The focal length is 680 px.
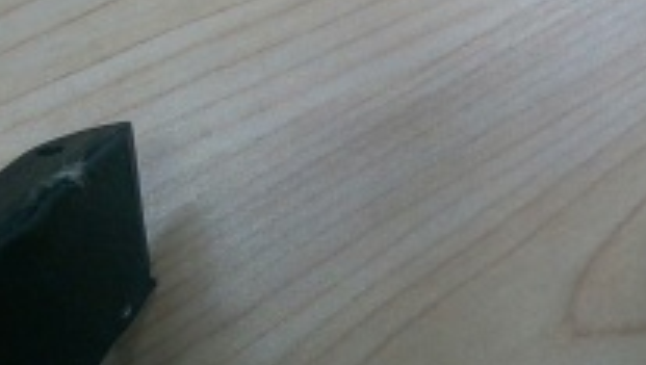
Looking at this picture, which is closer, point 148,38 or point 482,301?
point 482,301

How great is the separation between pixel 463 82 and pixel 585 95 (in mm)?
21

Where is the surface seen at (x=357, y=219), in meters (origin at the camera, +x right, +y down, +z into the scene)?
(0.006, 0.006, 0.109)

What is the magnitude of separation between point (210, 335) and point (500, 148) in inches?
2.14

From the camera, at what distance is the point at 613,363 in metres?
0.10

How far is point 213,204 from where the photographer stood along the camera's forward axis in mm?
112

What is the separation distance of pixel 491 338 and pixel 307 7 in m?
0.07

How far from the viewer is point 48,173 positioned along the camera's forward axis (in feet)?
0.25

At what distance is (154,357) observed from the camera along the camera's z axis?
0.10 meters

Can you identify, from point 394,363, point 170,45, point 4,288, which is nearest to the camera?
point 4,288

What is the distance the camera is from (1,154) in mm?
118

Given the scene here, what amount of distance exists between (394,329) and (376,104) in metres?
0.04

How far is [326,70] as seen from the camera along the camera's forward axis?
0.12 m

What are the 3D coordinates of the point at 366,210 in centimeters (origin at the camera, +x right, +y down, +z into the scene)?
(0.7, 0.4, 10.9)

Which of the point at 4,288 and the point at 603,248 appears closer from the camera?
the point at 4,288

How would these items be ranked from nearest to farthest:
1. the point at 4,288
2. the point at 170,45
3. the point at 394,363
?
the point at 4,288, the point at 394,363, the point at 170,45

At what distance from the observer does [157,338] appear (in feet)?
0.35

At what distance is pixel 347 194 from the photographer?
0.362 ft

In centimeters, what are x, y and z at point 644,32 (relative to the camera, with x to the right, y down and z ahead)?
(5.8, -2.7, 11.5)

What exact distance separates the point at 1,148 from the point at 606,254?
0.10m

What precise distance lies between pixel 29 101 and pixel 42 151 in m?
0.04

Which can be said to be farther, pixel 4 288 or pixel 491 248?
pixel 491 248

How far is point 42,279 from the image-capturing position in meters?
0.07
